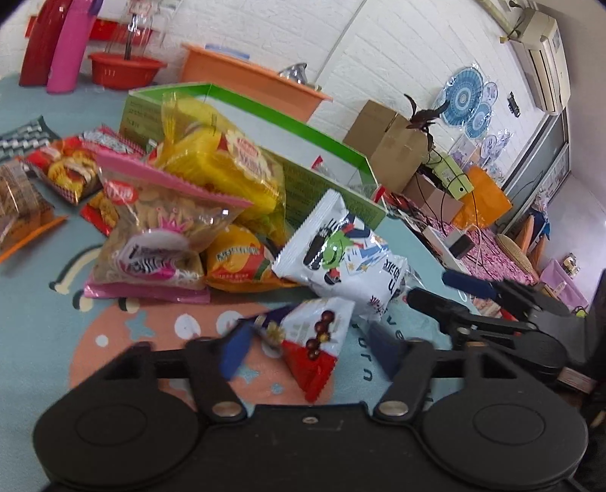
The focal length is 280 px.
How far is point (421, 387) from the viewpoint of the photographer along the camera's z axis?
0.064 m

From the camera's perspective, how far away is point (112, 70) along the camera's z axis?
1.142 feet

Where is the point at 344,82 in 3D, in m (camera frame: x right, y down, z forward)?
(0.121, -0.494, 0.743)

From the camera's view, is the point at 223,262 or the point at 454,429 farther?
the point at 223,262

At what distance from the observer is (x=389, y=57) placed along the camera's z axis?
72.5cm

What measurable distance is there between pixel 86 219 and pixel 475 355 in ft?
0.771

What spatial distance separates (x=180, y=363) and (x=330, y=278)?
0.113 m

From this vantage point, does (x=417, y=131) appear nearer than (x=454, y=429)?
No

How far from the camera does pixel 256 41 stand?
0.562m

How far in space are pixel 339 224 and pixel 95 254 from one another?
0.546 feet

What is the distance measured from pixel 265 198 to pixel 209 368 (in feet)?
0.360

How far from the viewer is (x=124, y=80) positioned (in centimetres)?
37.7

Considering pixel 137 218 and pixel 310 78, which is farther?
pixel 310 78

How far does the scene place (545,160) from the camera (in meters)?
1.764

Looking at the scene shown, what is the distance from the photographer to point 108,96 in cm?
34.9

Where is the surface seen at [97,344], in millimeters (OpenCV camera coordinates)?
(-103, 47, 107)

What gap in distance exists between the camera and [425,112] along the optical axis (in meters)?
0.777

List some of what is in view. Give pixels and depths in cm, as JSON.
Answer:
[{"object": "red-and-white triangular packet", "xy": [315, 341], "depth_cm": 14.0}]
